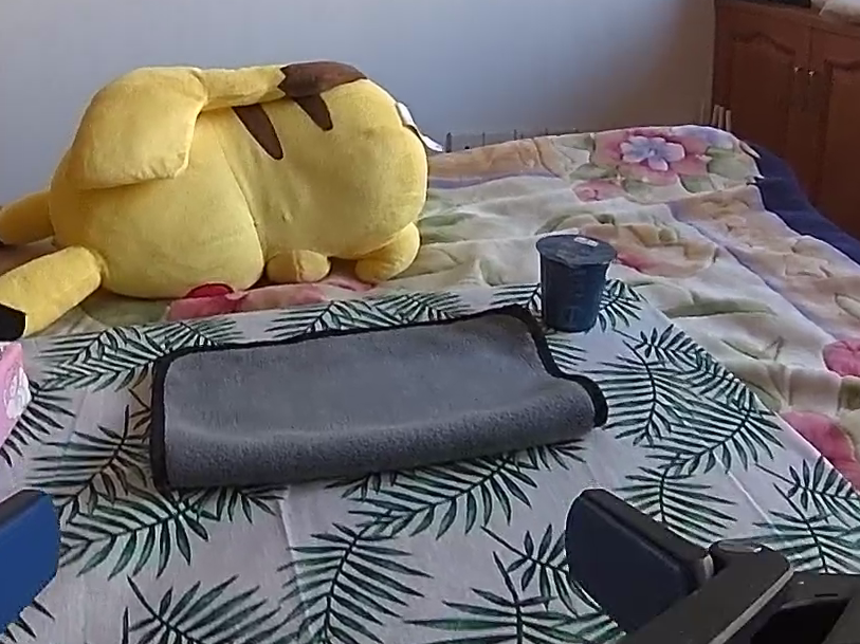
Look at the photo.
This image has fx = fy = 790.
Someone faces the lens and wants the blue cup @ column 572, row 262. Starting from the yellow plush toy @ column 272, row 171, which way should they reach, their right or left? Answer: Left
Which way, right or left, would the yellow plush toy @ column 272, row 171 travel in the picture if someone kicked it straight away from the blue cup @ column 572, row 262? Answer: Left
